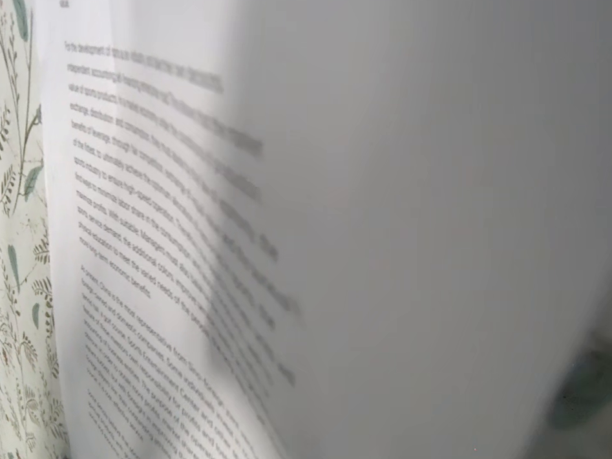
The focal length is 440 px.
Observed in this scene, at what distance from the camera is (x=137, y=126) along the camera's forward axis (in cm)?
13.0

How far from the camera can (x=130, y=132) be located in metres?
0.135

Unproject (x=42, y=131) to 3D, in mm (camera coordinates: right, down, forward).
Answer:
(-120, -42, 187)

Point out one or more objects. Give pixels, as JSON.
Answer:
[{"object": "sheet", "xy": [418, 200]}]

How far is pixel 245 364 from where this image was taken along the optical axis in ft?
0.362

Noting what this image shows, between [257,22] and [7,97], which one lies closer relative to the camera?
[257,22]

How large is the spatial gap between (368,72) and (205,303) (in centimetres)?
7.2

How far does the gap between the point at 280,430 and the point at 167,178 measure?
73 millimetres

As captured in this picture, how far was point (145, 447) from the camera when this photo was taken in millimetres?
163

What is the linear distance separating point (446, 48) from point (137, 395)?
15.2 cm

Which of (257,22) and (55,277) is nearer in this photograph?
(257,22)

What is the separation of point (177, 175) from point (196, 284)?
0.096 feet

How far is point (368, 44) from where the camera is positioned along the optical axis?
0.077 m

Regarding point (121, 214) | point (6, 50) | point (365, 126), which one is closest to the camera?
point (365, 126)

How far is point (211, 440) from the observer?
12.9cm

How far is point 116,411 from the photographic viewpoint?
0.584 feet

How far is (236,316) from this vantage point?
0.110 meters

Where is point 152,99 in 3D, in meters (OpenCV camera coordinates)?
(-0.044, -0.034, 0.123)
